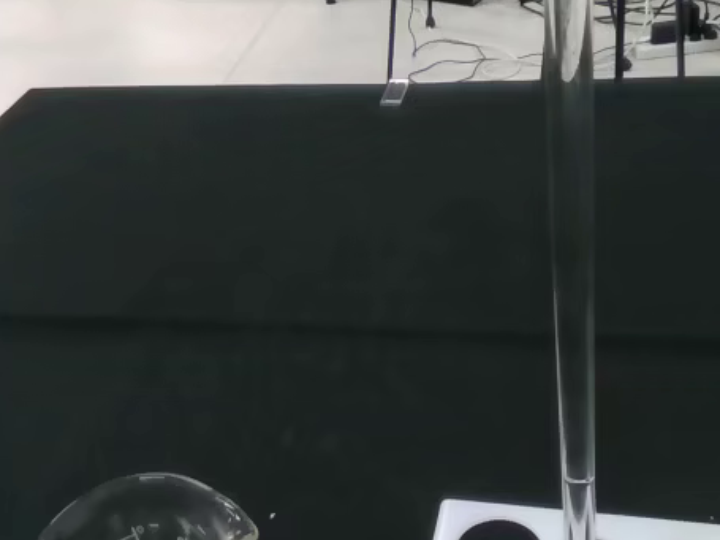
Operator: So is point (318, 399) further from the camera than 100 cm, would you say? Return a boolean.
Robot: false
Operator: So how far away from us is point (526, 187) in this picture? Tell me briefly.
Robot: About 67.8 cm from the camera.
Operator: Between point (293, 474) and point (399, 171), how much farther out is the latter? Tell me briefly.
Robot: About 23.1 cm further away.
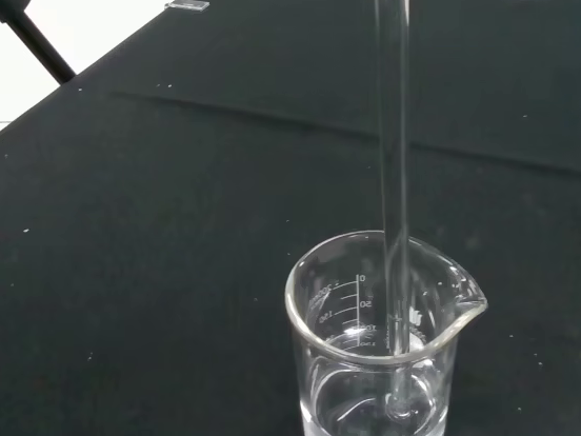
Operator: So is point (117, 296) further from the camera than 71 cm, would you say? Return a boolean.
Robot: false
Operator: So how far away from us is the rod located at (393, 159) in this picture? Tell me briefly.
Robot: About 46.8 cm from the camera.
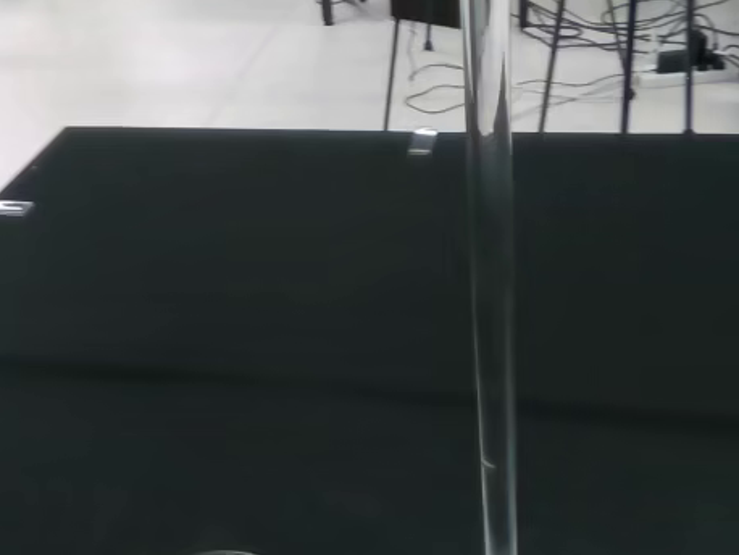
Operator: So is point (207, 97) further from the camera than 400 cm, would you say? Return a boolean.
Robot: false
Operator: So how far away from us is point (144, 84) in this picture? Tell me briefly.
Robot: About 275.9 cm from the camera.
